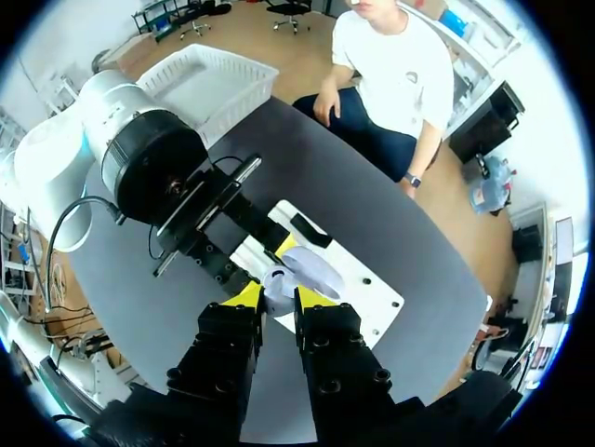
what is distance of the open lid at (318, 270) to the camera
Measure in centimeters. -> I'd estimate 12cm.
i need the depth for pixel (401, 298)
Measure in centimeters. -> Looks like 30cm.
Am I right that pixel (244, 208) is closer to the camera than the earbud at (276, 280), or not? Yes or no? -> No.
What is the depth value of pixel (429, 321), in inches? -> Its depth is about 12in.
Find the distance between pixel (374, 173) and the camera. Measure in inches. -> 14in, roughly.
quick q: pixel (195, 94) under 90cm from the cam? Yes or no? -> Yes.
